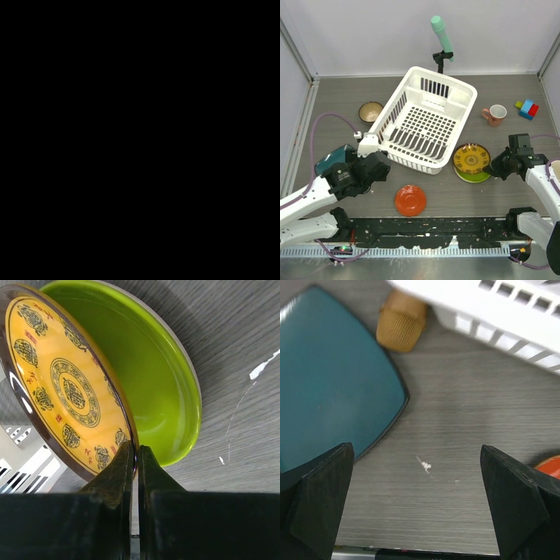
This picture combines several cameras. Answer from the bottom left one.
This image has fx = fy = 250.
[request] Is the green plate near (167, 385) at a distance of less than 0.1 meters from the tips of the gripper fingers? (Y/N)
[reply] Y.
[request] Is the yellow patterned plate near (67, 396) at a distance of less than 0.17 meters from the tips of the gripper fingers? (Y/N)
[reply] Y.
